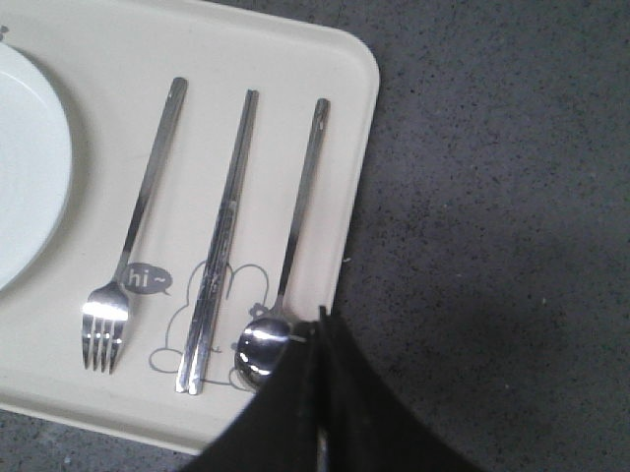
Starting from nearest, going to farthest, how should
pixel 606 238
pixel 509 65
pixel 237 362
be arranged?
pixel 237 362
pixel 606 238
pixel 509 65

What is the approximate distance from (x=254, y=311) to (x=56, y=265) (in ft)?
0.400

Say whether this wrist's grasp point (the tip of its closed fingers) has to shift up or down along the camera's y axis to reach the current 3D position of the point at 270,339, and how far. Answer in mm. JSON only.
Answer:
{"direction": "down", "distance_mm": 34}

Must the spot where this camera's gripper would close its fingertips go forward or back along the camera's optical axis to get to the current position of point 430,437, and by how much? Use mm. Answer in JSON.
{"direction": "back", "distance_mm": 48}

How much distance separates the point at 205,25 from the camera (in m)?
0.322

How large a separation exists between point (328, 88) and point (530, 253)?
16.4 cm

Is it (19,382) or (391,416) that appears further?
(19,382)

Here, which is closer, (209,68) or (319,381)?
(319,381)

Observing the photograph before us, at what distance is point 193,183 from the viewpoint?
0.995 feet

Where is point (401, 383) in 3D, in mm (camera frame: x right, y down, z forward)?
(52, 92, 284)

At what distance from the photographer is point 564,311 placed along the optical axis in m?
0.293

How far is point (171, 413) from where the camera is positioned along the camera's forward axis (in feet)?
0.913

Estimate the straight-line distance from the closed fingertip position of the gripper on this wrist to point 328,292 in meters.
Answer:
0.173

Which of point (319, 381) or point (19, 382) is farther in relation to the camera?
point (19, 382)

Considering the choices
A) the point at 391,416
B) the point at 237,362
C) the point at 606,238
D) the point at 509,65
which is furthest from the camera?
the point at 509,65

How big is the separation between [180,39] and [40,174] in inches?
4.81

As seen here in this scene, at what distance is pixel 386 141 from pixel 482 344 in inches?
5.43

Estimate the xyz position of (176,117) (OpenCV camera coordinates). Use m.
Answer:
(-0.086, -0.068, 0.311)

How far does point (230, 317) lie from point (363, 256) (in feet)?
0.290

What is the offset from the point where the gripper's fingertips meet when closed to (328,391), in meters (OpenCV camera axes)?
(0.000, -0.001, -0.028)

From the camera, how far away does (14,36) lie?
1.042ft

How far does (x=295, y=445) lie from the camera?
0.219ft

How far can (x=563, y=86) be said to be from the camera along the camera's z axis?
1.055 feet

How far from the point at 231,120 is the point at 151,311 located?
5.05 inches

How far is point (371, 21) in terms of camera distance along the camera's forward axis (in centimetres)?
32.7

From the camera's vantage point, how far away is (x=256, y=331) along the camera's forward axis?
0.277 meters

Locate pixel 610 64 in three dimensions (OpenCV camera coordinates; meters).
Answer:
(0.199, -0.107, 0.325)
